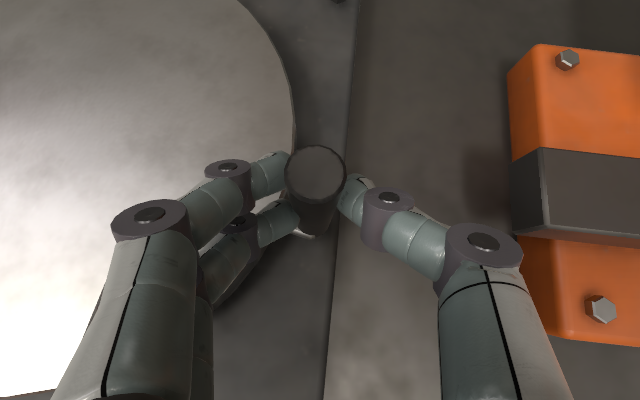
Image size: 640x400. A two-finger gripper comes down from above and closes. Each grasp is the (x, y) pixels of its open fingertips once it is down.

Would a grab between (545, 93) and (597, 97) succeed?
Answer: No

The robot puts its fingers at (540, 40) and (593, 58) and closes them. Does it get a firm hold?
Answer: No

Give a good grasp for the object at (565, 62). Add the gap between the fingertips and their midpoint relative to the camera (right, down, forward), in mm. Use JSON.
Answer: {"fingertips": [[543, 47], [584, 79]], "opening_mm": 39, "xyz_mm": [188, -105, 223]}

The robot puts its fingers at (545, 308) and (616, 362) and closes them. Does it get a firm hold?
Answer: No

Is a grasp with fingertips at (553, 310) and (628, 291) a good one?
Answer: Yes

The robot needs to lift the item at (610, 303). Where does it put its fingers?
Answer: [[590, 276], [599, 342]]

